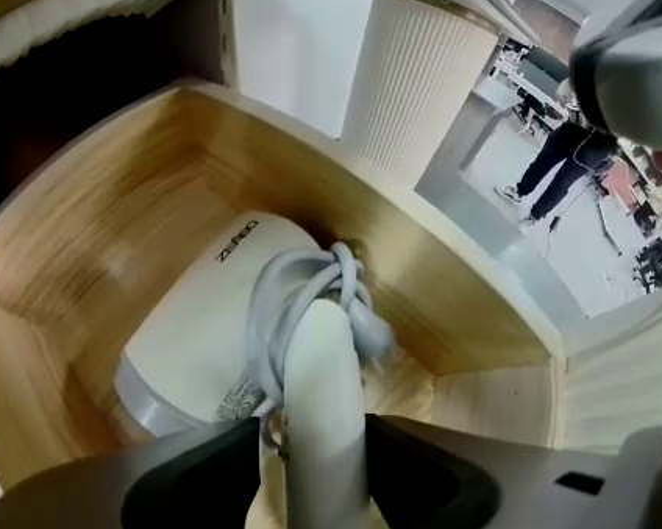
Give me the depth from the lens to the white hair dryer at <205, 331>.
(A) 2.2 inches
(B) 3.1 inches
(B)

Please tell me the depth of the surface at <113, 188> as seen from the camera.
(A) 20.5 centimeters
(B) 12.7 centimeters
(B)

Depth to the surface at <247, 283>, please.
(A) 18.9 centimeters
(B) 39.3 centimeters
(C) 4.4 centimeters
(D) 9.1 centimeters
(D)

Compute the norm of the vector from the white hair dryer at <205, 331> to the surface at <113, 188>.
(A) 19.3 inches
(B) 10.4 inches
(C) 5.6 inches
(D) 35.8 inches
(C)

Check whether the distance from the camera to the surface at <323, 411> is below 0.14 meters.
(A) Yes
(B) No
(A)

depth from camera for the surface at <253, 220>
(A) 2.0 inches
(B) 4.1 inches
(B)

